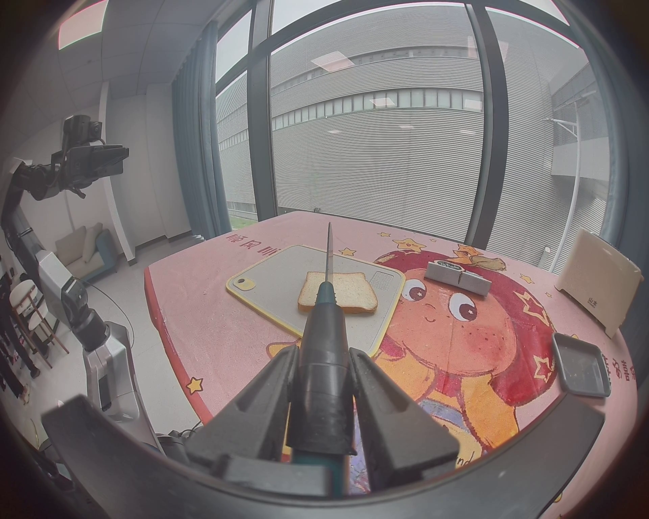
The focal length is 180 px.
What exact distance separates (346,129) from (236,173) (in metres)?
1.327

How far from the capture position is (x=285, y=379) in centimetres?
6.1

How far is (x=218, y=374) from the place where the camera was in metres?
0.144

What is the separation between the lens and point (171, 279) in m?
0.292

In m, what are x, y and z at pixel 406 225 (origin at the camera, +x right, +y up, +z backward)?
(0.459, 0.193, -0.918)

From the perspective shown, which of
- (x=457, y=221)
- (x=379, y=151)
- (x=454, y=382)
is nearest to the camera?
(x=454, y=382)

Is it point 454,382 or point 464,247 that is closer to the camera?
point 454,382

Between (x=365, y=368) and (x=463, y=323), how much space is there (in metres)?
0.216

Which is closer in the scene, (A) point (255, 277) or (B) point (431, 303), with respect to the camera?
(B) point (431, 303)

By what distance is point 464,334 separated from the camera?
0.579ft

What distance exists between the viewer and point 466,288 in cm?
24.5

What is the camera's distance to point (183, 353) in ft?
0.517

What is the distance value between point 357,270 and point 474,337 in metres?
0.208

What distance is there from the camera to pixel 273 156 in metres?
1.297

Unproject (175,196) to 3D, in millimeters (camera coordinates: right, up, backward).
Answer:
(-2442, 1055, -2268)

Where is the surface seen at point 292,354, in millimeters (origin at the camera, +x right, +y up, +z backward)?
(-15, -45, -77)

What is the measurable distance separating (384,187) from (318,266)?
79.3 centimetres

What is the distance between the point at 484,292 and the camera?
22.6cm

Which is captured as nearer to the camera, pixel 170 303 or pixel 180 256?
pixel 170 303

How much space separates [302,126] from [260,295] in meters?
1.242

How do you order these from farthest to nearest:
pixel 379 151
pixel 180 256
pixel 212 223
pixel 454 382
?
pixel 212 223
pixel 379 151
pixel 180 256
pixel 454 382

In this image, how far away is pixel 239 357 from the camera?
164 millimetres

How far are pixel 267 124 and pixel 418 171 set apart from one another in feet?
3.884
